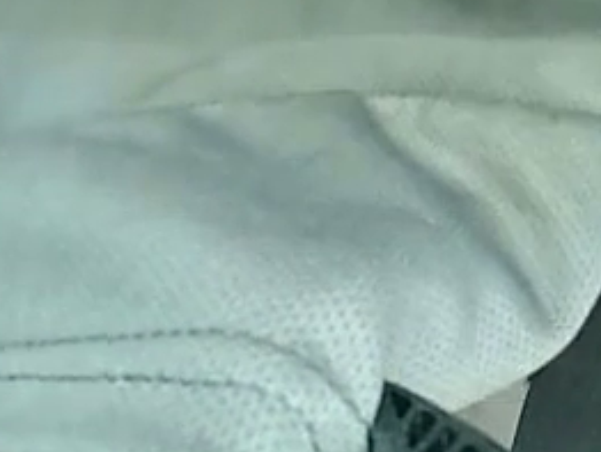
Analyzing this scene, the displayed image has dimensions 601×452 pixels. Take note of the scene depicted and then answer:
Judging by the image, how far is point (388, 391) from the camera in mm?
124

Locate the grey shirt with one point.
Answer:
[221,255]

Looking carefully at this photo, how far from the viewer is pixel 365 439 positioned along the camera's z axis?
0.392 ft

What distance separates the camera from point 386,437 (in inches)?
4.60

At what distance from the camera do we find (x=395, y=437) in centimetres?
11.6
